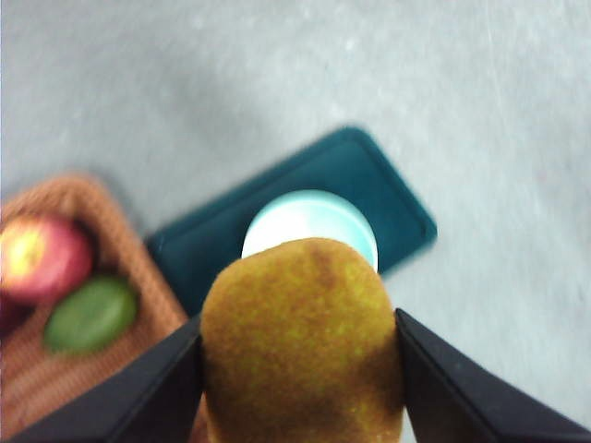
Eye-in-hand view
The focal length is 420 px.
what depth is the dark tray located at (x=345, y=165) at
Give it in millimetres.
Approx. 457 mm
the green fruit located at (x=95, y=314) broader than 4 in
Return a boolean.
False
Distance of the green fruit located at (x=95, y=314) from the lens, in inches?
Approx. 13.5 in
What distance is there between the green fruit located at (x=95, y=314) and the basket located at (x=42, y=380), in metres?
Approx. 0.097 m
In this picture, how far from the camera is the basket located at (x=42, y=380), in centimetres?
Approx. 37.4 cm
